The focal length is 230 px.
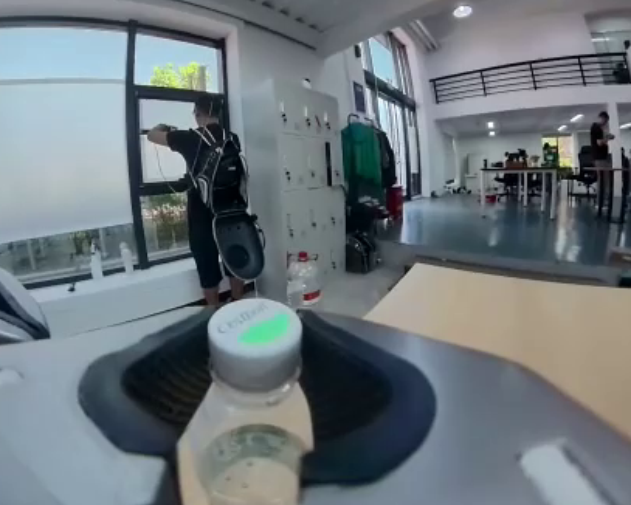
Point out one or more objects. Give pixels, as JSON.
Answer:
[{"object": "small clear bottle", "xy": [247, 419]}]

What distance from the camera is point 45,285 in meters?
1.030

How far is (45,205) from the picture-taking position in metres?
0.955

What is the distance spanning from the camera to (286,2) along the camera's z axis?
1.457m

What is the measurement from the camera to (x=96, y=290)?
116.9cm

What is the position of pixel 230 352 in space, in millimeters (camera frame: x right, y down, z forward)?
(-27, 35, 77)

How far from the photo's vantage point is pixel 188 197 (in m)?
1.296

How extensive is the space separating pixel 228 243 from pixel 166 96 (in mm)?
1377

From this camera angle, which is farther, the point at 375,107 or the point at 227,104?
the point at 375,107

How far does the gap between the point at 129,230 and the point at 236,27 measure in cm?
204.6

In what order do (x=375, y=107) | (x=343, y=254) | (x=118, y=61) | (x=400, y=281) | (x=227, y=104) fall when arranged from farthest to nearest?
1. (x=375, y=107)
2. (x=343, y=254)
3. (x=227, y=104)
4. (x=118, y=61)
5. (x=400, y=281)

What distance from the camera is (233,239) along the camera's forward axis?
1.354 m

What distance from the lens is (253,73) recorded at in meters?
1.667

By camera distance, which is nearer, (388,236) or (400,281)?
(400,281)

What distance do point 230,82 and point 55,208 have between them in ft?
5.965

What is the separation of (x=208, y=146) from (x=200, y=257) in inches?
28.21

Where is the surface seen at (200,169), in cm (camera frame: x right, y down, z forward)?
(-65.5, -46.8, 119.0)

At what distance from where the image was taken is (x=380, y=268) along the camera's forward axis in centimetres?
257.9
